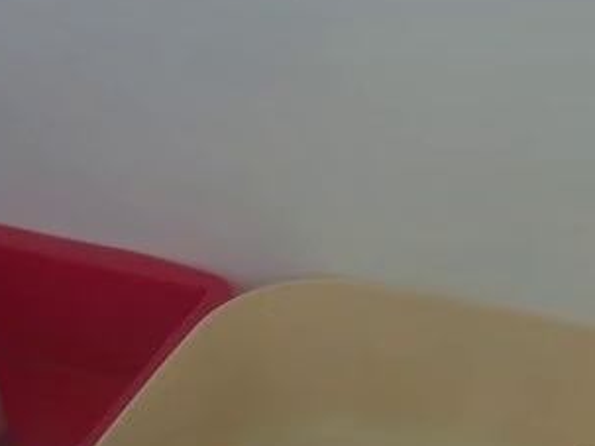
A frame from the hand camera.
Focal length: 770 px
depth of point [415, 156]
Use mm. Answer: Estimated at 275 mm.
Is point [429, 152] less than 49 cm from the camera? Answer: Yes
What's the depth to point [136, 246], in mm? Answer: Looks like 358 mm.
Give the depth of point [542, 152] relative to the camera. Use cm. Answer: About 25.2 cm.
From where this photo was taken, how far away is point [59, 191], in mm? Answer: The camera is 359 mm from point [59, 191].
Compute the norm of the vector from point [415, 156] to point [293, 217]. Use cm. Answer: It's about 6.2 cm.
